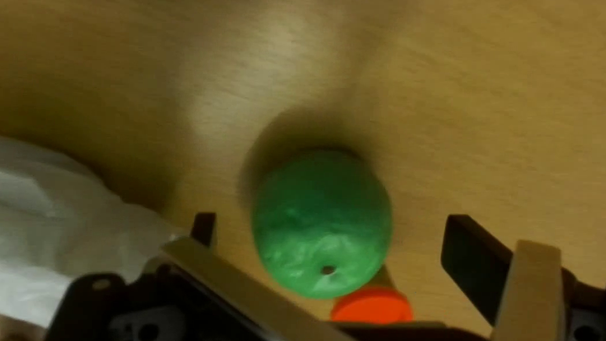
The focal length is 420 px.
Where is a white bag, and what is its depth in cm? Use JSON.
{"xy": [3, 222], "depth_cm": 18.0}
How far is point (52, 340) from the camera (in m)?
0.082
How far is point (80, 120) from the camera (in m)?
0.239
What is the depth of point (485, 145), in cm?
25.5
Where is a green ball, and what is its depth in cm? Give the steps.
Pixel: (322, 226)
Edge pixels: (290, 162), (356, 288)
Span in pixels = sqrt((356 - 290)^2 + (288 - 162)^2) = 142 px
Actual span: about 7.5 cm
Depth = focal length * actual span / span in pixels = 420 * 7.5 / 142 = 22.2 cm
